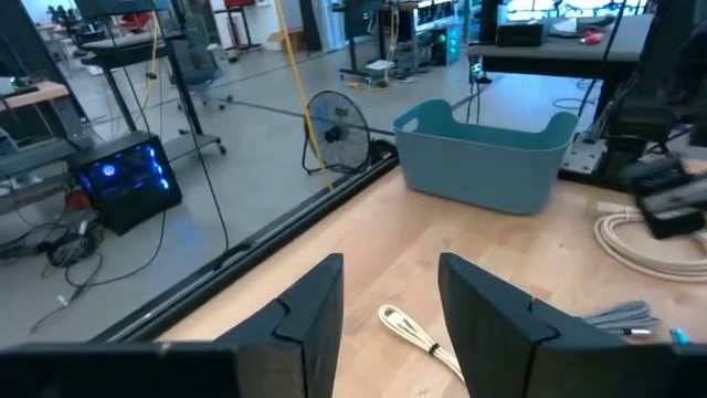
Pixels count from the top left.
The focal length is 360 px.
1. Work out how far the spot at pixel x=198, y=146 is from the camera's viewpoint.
Roughly 298.7 cm.
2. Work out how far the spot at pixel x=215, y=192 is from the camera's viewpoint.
Roughly 259.4 cm.
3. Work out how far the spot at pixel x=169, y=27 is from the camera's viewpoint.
Roughly 259.8 cm.
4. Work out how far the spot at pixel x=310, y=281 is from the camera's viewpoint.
Roughly 8.4 cm.
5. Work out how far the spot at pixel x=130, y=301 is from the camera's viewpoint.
Roughly 172.8 cm.
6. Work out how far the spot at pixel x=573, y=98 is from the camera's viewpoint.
Roughly 336.5 cm.
